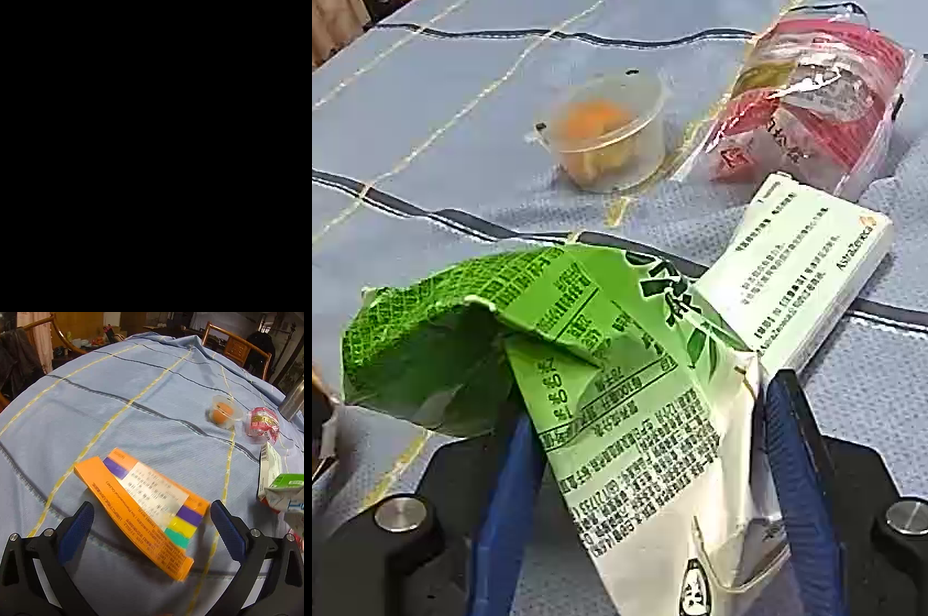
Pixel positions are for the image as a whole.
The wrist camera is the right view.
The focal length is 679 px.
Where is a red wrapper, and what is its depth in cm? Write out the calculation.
Pixel: (811, 108)
Opposite edges: (733, 83), (891, 131)
Apparent span = sqrt((891 - 733)^2 + (131 - 83)^2) = 165 px
Physical span: about 5.9 cm
Depth = focal length * physical span / apparent span = 679 * 5.9 / 165 = 24.3 cm
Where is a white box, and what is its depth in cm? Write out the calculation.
Pixel: (801, 284)
Opposite edges: (735, 229), (847, 311)
Apparent span = sqrt((847 - 735)^2 + (311 - 229)^2) = 139 px
Physical span: about 4.2 cm
Depth = focal length * physical span / apparent span = 679 * 4.2 / 139 = 20.5 cm
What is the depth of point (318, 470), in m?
0.200
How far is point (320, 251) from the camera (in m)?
0.306
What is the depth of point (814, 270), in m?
0.191
